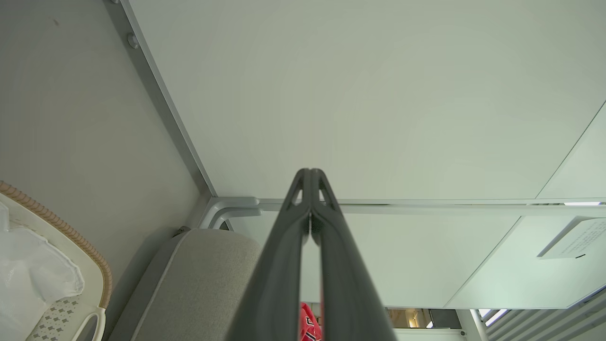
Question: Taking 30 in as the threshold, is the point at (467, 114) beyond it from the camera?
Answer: no

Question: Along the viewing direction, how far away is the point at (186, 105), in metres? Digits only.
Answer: 0.619

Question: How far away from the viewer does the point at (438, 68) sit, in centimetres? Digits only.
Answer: 52.2

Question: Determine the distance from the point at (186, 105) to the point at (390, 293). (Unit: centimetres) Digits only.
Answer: 121.0

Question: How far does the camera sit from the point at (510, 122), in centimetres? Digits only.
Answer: 57.2

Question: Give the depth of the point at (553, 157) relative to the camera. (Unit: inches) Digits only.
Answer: 23.8

